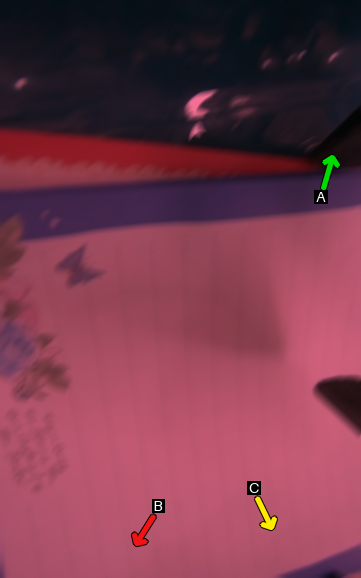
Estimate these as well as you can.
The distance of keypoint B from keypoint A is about 145 millimetres.
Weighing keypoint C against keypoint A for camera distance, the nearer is keypoint A.
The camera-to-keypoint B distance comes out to 105 millimetres.
